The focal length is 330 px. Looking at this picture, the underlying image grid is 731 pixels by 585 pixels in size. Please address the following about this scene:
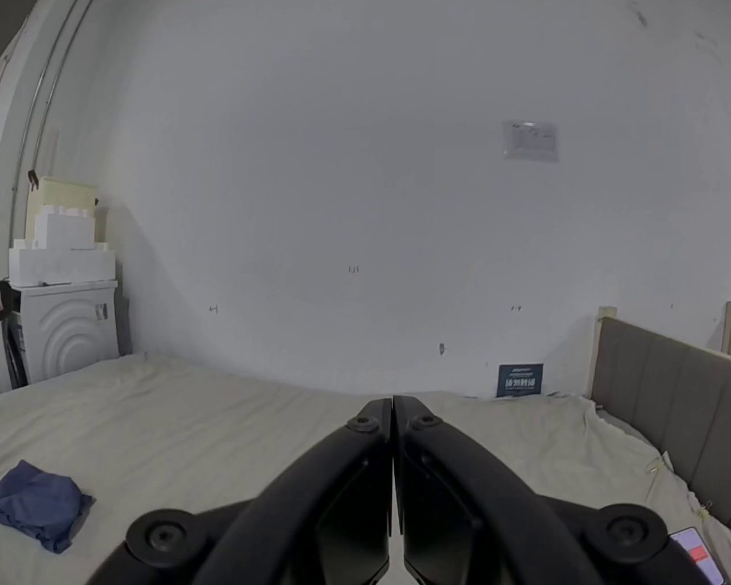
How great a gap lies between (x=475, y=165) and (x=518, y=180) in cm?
17.4

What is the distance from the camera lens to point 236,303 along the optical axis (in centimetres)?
134.8

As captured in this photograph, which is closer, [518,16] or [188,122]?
[518,16]

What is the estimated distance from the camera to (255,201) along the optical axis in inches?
50.70

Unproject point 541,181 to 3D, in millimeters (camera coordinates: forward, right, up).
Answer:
(1048, 657, 407)

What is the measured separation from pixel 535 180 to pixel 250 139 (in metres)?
1.198

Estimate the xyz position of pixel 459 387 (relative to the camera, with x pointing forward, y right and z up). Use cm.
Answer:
(118.5, 35.4, -36.9)

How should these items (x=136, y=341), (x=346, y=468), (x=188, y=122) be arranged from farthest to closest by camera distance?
1. (x=136, y=341)
2. (x=188, y=122)
3. (x=346, y=468)

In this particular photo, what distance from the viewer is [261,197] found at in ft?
4.201

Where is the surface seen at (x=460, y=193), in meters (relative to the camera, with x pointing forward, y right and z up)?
(1.117, 0.346, 0.361)

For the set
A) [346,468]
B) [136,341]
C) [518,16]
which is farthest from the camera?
[136,341]

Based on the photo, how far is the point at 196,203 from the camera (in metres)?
1.354

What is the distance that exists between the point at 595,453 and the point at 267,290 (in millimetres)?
1264

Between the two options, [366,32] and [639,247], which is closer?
[639,247]

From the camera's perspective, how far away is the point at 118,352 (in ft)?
4.564

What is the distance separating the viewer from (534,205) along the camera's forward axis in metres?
1.064

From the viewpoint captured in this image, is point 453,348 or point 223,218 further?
point 223,218

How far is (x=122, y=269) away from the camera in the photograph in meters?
1.502

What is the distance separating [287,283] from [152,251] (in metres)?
0.808

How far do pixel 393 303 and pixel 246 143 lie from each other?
0.937 m

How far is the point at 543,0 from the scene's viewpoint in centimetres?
92.2

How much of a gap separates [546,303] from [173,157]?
1820mm

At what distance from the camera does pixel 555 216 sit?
1.050 metres
